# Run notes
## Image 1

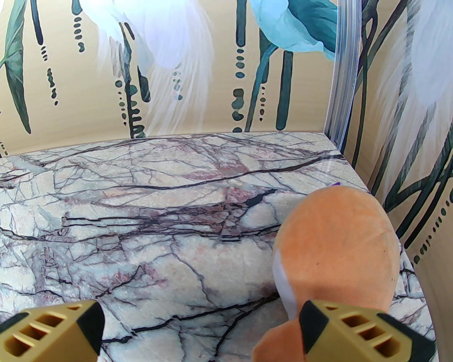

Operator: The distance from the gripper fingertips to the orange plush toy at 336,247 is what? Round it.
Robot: Close to 9cm.
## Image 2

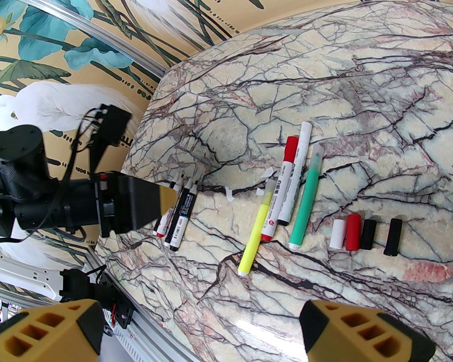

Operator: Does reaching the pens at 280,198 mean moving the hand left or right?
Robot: The answer is right.
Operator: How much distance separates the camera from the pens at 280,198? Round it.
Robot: I'd say 29cm.
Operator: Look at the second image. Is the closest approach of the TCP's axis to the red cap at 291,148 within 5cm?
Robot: no
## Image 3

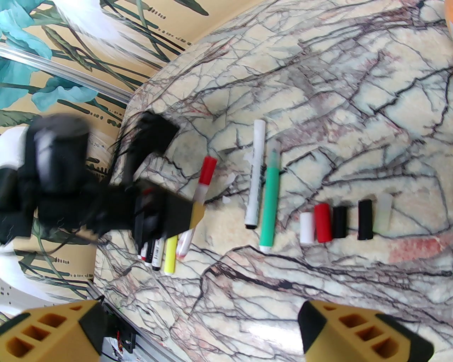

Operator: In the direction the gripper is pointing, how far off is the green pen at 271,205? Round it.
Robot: 17cm forward.
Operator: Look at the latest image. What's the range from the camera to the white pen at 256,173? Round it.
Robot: 29cm or so.
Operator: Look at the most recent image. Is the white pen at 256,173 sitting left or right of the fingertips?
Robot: The white pen at 256,173? right.
